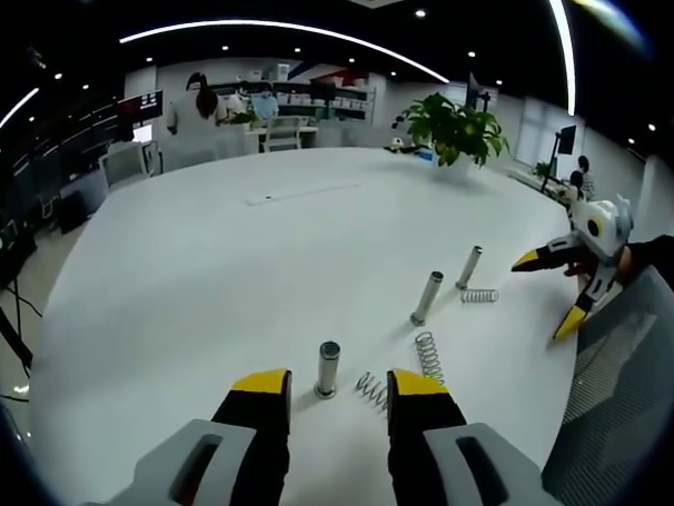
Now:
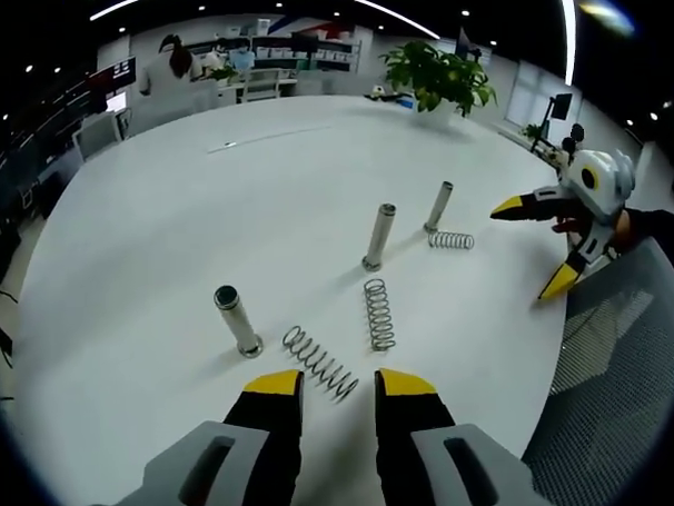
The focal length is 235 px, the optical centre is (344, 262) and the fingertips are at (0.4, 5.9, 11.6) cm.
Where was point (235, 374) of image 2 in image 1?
[310, 412]
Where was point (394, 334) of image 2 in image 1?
[442, 375]
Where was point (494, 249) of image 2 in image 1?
[515, 299]
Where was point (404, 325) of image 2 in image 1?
[448, 368]
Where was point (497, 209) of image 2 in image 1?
[517, 263]
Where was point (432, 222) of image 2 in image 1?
[462, 281]
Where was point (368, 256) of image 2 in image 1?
[417, 313]
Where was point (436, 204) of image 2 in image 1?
[467, 265]
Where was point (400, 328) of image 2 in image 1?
[447, 370]
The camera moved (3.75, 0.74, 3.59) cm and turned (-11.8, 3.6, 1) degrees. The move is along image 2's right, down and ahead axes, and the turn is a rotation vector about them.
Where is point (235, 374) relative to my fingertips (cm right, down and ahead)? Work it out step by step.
In image 1: (310, 412)
Lens distortion: too large to triangulate
Estimated depth ≈ 12.2 cm
Right of the camera ≈ -6.7 cm
Down from the camera ≈ 6.9 cm
From the fingertips = (right, down, depth) - fingertips = (-6.7, 6.9, 12.2) - (0.4, 5.9, 11.6) = (-7.1, 1.0, 0.6) cm
Between the fingers? no
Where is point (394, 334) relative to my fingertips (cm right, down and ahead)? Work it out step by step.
In image 1: (442, 375)
Lens distortion: too large to triangulate
Estimated depth ≈ 15.7 cm
Right of the camera ≈ 3.5 cm
Down from the camera ≈ 5.0 cm
From the fingertips = (right, down, depth) - fingertips = (3.5, 5.0, 15.7) - (0.4, 5.9, 11.6) = (3.1, -0.9, 4.1) cm
Between the fingers? no
